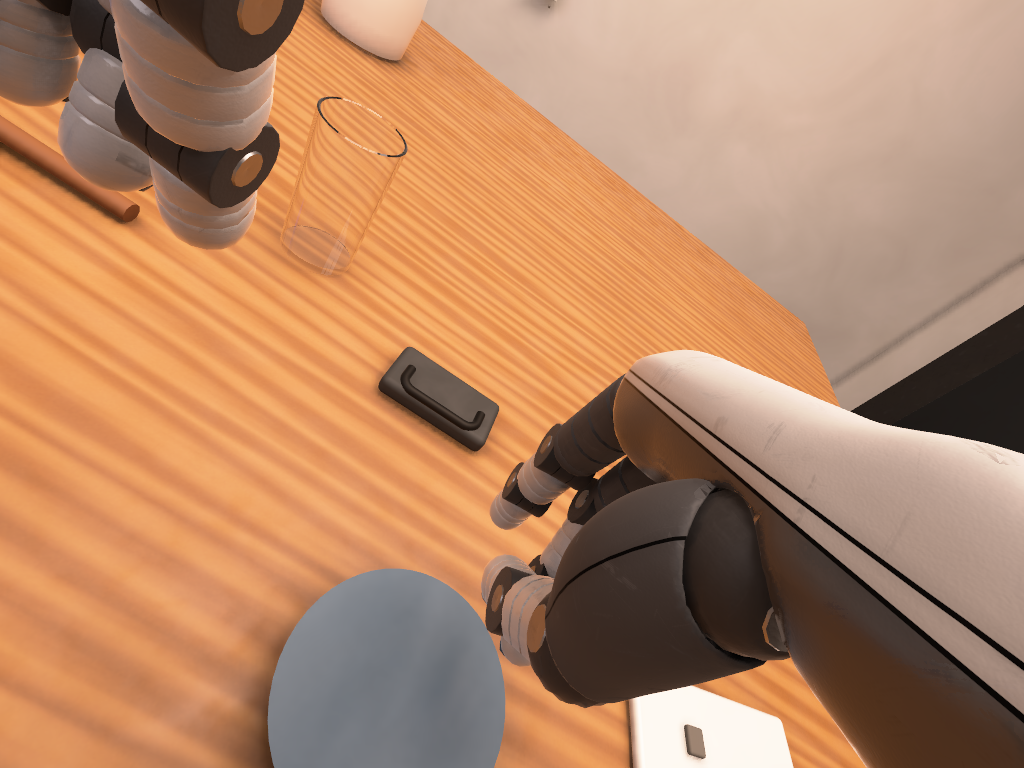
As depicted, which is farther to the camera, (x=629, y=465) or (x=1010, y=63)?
(x=1010, y=63)

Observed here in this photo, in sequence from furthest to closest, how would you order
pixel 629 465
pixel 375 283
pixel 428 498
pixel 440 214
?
pixel 440 214, pixel 375 283, pixel 428 498, pixel 629 465

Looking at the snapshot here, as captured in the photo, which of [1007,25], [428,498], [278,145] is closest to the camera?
[278,145]

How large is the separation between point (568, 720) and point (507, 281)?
0.464 metres

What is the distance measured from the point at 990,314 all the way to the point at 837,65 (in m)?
1.114

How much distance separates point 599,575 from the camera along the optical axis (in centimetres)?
10.9

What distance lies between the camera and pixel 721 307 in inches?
40.94

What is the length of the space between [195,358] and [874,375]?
266.6cm

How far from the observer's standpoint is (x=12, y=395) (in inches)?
10.79

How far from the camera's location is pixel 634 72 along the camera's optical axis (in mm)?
1936

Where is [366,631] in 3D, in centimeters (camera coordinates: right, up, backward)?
(-7.6, -12.9, -26.5)

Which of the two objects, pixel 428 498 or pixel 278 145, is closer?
pixel 278 145

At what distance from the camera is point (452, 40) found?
6.638ft

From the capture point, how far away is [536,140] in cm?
106.0

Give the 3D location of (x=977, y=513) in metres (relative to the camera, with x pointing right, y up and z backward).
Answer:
(0.061, -0.017, -0.066)

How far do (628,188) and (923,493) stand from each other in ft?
4.152

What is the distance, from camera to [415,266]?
0.549m

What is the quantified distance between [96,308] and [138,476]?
126 millimetres

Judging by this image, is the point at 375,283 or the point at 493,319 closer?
the point at 375,283

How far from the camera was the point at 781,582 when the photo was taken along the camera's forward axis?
8.1cm

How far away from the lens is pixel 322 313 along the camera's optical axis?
0.433m

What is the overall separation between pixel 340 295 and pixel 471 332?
13.6 cm

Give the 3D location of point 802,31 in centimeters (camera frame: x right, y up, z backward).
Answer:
(100.0, 121.3, -174.9)
